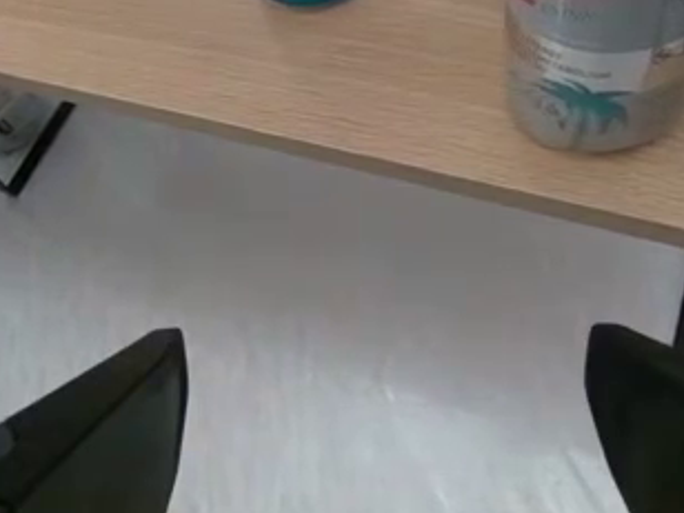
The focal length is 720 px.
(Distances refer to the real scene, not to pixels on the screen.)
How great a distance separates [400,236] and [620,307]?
0.118 meters

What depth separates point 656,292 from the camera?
35.5cm

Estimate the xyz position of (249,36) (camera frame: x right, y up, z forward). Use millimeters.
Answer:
(-37, 87, 282)

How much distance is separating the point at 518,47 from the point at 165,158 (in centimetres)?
30.1

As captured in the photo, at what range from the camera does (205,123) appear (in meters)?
0.270

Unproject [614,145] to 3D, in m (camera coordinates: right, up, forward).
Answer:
(0.081, 0.033, 0.216)

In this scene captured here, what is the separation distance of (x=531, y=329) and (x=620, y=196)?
0.151 meters

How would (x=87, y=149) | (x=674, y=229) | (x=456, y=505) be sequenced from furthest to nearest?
(x=87, y=149), (x=456, y=505), (x=674, y=229)

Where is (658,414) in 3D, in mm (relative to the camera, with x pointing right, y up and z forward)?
(39, -19, 89)

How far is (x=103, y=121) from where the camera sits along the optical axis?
48.0 centimetres

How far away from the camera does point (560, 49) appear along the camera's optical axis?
0.614ft

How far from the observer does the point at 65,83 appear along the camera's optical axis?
0.948 ft

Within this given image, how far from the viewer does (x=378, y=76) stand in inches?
10.25

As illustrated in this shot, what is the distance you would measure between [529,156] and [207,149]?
0.873 feet

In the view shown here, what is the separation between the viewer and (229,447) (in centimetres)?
36.1

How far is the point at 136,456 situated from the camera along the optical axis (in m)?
0.083

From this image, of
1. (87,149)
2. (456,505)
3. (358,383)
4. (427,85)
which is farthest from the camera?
(87,149)

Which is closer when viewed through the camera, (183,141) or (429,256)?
(429,256)

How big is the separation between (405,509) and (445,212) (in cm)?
15.8

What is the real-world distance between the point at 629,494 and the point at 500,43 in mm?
193

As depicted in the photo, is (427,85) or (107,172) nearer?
(427,85)

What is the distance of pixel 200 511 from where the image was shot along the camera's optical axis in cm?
34.8

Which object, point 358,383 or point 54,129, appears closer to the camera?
point 358,383
